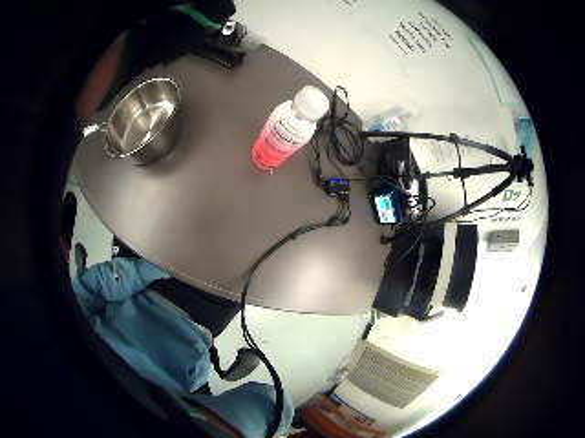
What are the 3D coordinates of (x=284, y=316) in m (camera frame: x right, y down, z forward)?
(-0.111, 0.931, 1.018)

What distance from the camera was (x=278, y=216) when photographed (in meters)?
0.309

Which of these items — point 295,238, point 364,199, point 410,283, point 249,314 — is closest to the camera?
point 295,238

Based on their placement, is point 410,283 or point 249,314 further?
point 249,314

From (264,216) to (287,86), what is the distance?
389mm

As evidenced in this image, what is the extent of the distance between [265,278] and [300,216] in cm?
16.8

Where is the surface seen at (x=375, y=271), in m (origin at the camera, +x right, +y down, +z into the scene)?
(0.325, 0.249, 0.493)

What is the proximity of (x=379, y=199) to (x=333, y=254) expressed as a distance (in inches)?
9.93

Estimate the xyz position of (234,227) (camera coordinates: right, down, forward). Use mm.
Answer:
(-124, 33, 262)

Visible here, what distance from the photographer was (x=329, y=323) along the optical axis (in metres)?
1.231

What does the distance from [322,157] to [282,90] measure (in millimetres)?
236

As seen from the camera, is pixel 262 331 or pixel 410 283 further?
pixel 262 331

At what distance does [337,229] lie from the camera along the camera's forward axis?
39.3 cm

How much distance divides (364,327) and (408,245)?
1.734 metres

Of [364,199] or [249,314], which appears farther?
[249,314]

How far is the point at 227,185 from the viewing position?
0.836 ft

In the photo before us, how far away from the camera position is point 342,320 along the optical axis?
1.311 meters

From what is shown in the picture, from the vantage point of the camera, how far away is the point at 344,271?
0.405m

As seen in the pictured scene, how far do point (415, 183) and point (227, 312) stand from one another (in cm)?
100.3

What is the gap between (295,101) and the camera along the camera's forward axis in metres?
0.132

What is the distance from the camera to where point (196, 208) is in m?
0.225

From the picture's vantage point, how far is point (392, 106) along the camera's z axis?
1.181 feet

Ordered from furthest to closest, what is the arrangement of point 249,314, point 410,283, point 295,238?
1. point 249,314
2. point 410,283
3. point 295,238
